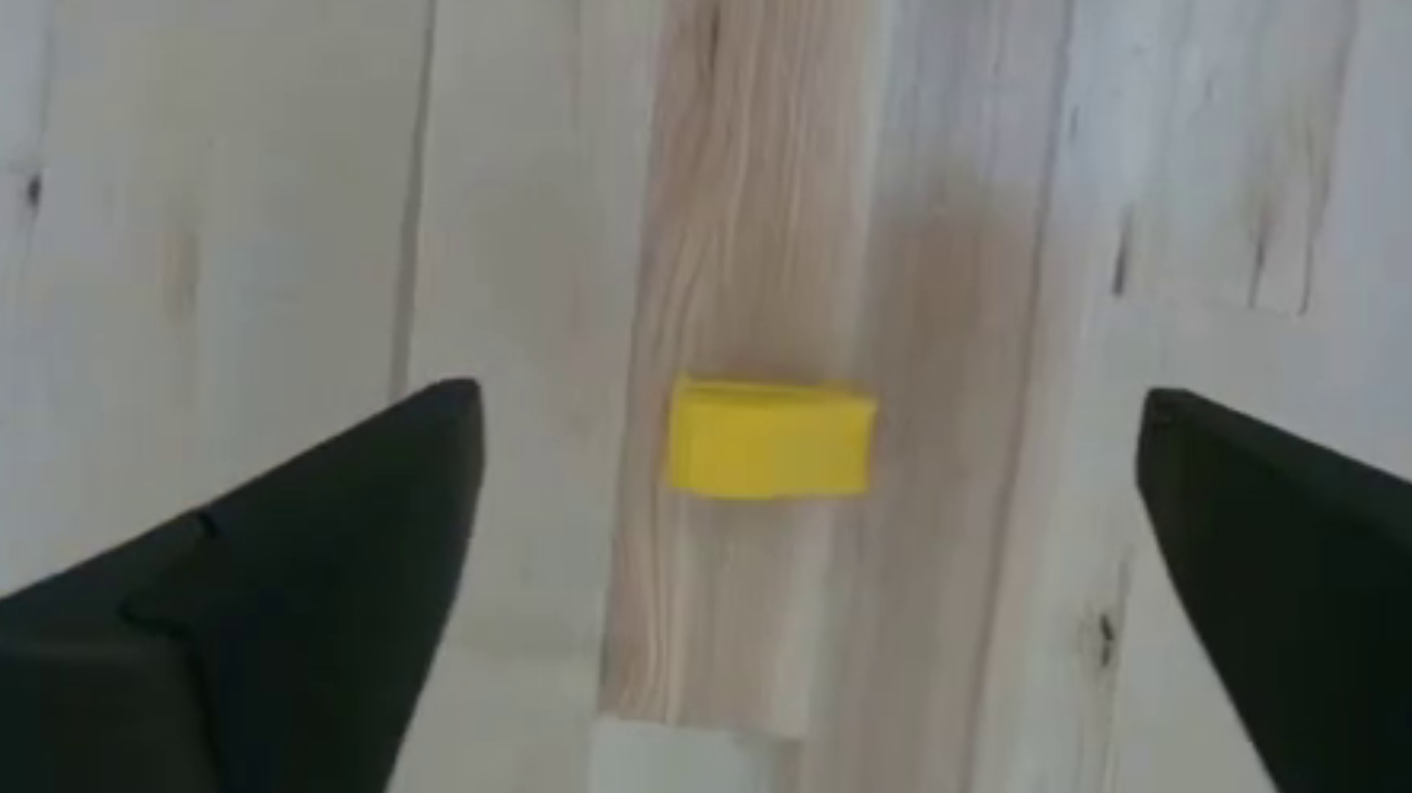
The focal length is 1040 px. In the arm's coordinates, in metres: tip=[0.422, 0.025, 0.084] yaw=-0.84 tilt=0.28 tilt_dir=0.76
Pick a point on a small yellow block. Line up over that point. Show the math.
Small yellow block: at (772, 437)
Spot straight below the gripper: (776, 306)
Gap right in the image ≈ -0.001 m
Gap up in the image ≈ -0.022 m
Image right, in the arm's axes = (cos(yaw), sin(yaw)) = (cos(-0.84), sin(-0.84)) = (0.667, -0.745)
Image up, in the arm's axes = (-sin(yaw), cos(yaw)) = (0.745, 0.667)
Move = gap right * image right + gap up * image up = -0.001 * (0.667, -0.745) + (-0.022) * (0.745, 0.667) = (-0.017, -0.014) m
New position = tip + move = (0.422, 0.025) + (-0.017, -0.014) = (0.405, 0.011) m
Distance to move = sqrt((-0.017)^2 + (-0.014)^2) = 0.022 m
Already lined up (within 0.02 m)? 0.022 >= 0.02, so no
